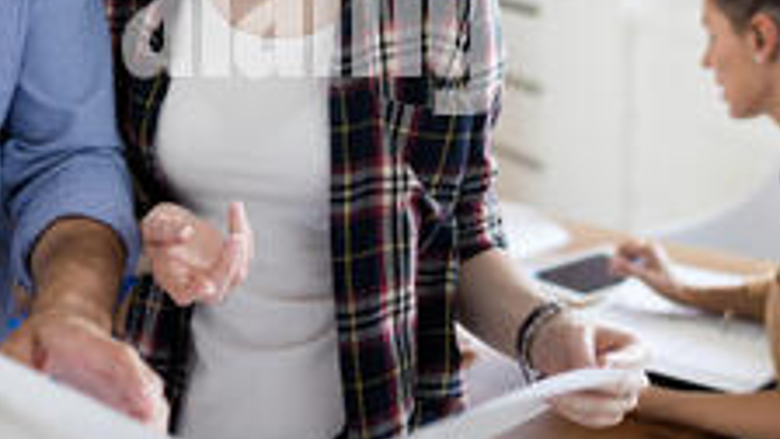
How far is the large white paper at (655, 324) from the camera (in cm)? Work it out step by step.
Endpoints: (543, 287), (765, 334)
Physical span: about 33.5 cm
Span in pixels = sqrt((765 - 543)^2 + (334 - 287)^2) = 227 px
Focal length: about 1280 px
Distance from the camera = focal length * physical span / span in pixels = 1280 * 33.5 / 227 = 188.9 cm
